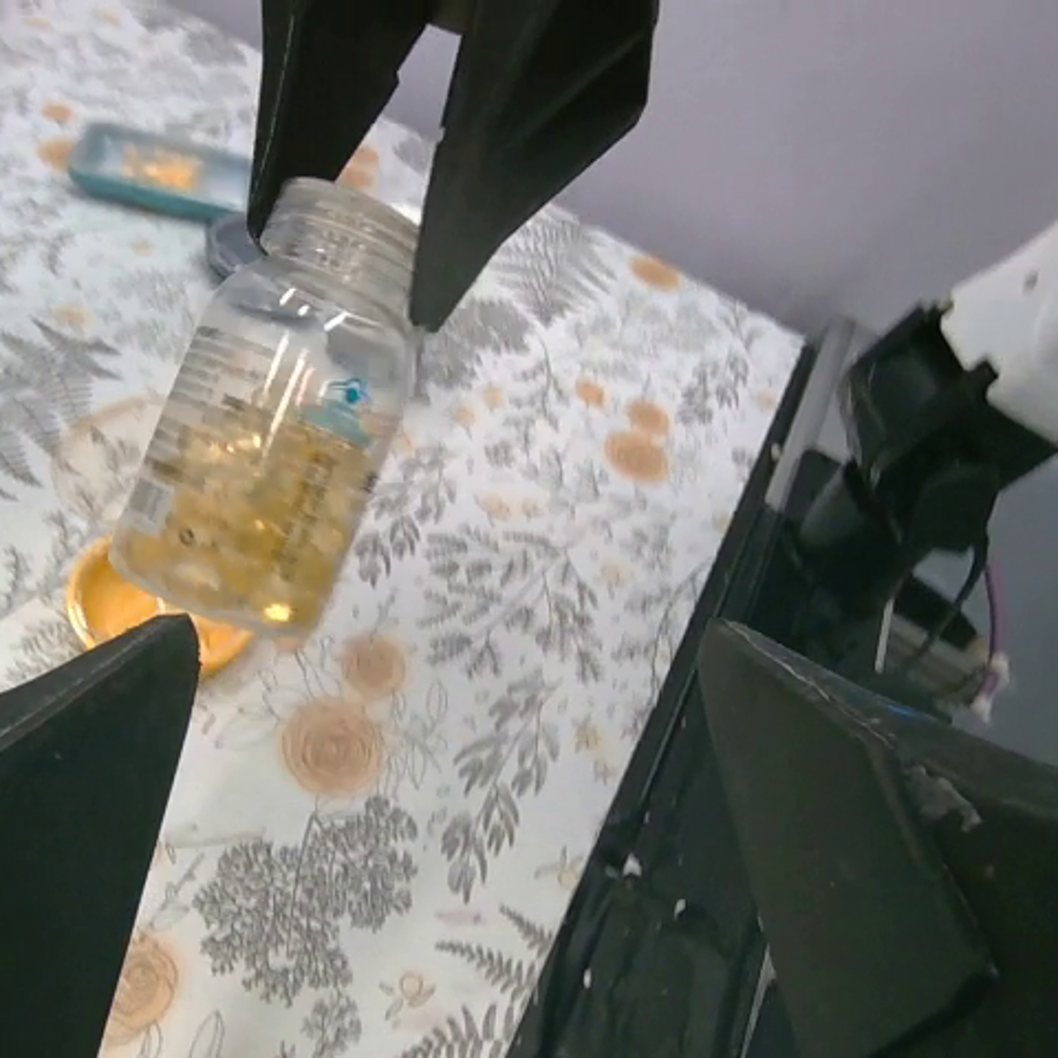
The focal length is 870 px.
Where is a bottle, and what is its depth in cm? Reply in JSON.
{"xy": [281, 417], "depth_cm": 17.3}
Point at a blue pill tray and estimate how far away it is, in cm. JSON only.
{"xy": [104, 159], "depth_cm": 52.8}
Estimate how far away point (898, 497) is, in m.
0.395
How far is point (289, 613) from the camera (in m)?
0.180
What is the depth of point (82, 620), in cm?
32.6
